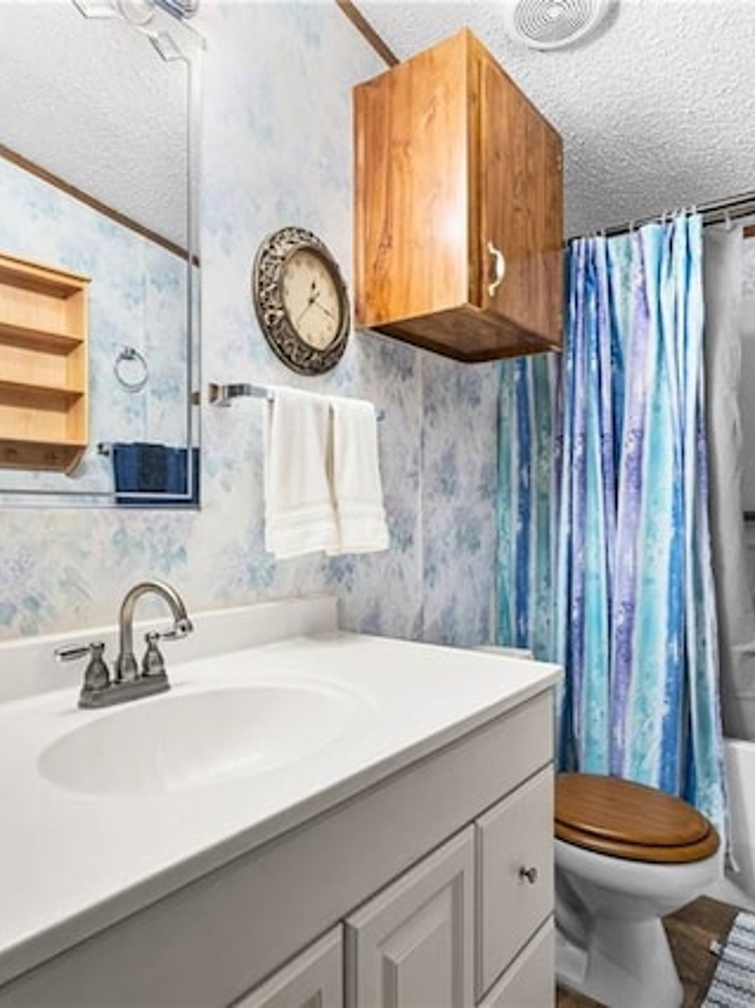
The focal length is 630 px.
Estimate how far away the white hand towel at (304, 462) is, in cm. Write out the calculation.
Edges: (295, 389), (300, 557)
True span ≈ 30.8 cm
Span in the image = √((300 - 295)² + (557 - 389)²) = 168 px
Distance from the camera = focal length · true span / span in the image = 630 · 30.8 / 168 = 115.5 cm
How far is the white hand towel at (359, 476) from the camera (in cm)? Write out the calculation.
Edges: (350, 398), (364, 554)
True span ≈ 30.8 cm
Span in the image = √((364 - 350)² + (554 - 398)²) = 157 px
Distance from the camera = focal length · true span / span in the image = 630 · 30.8 / 157 = 123.6 cm
